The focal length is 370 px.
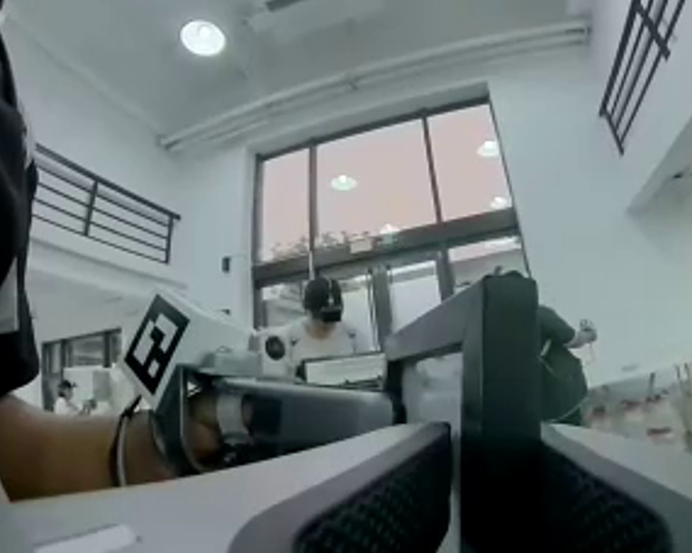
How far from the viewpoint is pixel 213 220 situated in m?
5.337

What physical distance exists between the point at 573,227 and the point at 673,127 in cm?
166.0

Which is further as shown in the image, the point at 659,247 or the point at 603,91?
the point at 603,91

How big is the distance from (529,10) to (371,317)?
4292mm

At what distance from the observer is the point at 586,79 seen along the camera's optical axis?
11.467 feet

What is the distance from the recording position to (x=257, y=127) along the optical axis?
5323mm

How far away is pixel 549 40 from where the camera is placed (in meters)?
3.555

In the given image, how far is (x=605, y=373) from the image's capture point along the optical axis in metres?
2.908

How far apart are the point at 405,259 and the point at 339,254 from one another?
2.715 ft

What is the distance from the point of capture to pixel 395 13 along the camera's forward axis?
3.992m

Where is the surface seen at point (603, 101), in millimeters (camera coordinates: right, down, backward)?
(2747, -2007, -3153)

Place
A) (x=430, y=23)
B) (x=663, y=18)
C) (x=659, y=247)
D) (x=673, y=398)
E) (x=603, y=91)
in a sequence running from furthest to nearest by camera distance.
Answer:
1. (x=430, y=23)
2. (x=603, y=91)
3. (x=659, y=247)
4. (x=673, y=398)
5. (x=663, y=18)

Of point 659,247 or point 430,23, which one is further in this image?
point 430,23

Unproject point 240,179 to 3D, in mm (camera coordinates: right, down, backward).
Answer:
(-1519, -1321, -5322)

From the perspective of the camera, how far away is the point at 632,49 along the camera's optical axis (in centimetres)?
224.2

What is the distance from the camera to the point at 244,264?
508.8 centimetres

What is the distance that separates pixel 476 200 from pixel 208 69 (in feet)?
13.267

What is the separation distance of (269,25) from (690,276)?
558.7cm

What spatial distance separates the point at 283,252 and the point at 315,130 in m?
1.703

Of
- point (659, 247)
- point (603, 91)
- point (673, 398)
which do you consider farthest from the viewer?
point (603, 91)

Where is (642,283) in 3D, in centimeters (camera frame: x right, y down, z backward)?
(288.9, 13.1, -288.3)

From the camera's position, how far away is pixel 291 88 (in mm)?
4615

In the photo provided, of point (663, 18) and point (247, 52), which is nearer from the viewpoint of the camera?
point (663, 18)
